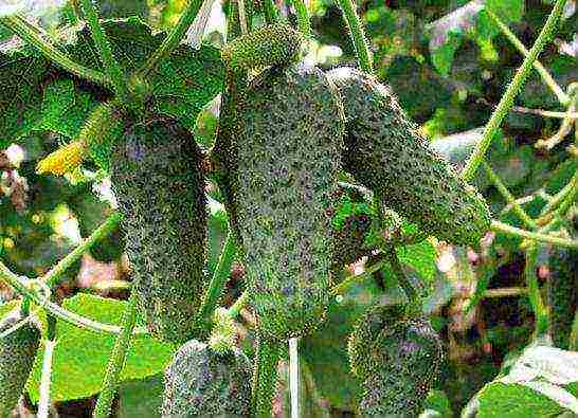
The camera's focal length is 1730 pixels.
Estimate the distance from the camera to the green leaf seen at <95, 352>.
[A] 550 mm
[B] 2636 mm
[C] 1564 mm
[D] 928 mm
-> D
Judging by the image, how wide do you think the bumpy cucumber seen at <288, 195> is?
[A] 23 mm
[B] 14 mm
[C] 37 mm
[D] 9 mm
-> C
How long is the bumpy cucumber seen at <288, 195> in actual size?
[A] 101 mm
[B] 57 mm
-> A
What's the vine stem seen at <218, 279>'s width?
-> 6 mm
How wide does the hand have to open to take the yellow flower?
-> 10 mm
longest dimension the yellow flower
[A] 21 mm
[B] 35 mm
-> A
